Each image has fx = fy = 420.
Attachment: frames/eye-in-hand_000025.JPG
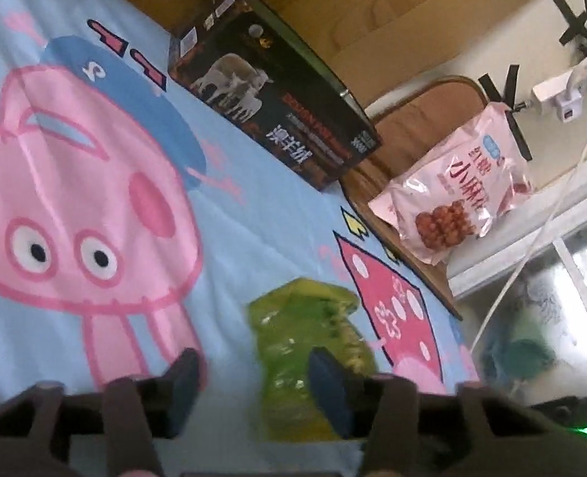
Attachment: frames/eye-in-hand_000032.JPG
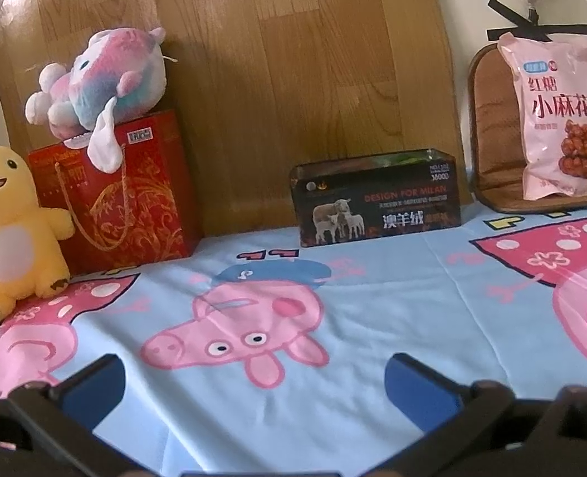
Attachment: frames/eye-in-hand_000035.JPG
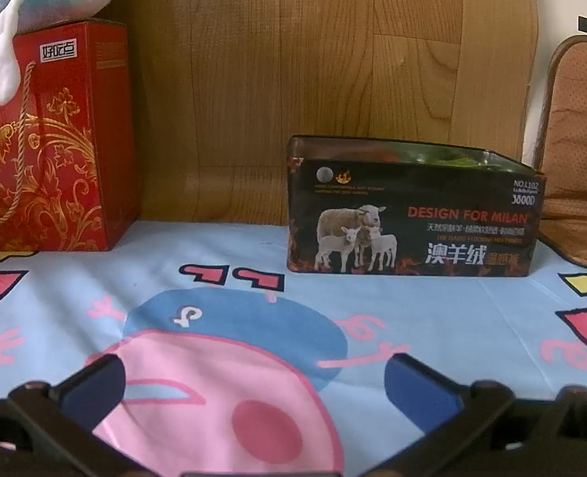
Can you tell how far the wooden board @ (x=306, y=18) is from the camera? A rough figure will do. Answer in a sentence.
Relative to the camera, the wooden board @ (x=306, y=18) sits at a depth of 35 cm.
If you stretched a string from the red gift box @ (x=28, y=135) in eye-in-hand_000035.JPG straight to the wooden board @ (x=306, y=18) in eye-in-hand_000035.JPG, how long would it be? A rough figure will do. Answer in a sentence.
Between the red gift box @ (x=28, y=135) in eye-in-hand_000035.JPG and the wooden board @ (x=306, y=18) in eye-in-hand_000035.JPG, the distance is 26 cm.
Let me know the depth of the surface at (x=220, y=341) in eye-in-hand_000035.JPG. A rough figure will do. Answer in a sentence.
In camera coordinates, the surface at (x=220, y=341) in eye-in-hand_000035.JPG has a depth of 21 cm.
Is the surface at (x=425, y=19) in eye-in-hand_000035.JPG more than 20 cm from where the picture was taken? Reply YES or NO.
YES
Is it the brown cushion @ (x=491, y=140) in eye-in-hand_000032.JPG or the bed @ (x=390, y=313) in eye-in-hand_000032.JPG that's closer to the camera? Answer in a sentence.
Depth-wise, of the brown cushion @ (x=491, y=140) in eye-in-hand_000032.JPG and the bed @ (x=390, y=313) in eye-in-hand_000032.JPG, the nearer is the bed.
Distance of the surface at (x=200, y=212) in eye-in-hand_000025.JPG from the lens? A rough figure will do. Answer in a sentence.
Relative to the camera, the surface at (x=200, y=212) in eye-in-hand_000025.JPG sits at a depth of 22 cm.
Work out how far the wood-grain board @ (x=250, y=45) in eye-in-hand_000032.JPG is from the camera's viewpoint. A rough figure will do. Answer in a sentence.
Looking through the camera, the wood-grain board @ (x=250, y=45) in eye-in-hand_000032.JPG is about 54 cm away.
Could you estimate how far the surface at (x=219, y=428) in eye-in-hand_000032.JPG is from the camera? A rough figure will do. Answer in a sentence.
The surface at (x=219, y=428) in eye-in-hand_000032.JPG lies at roughly 23 cm from the camera.
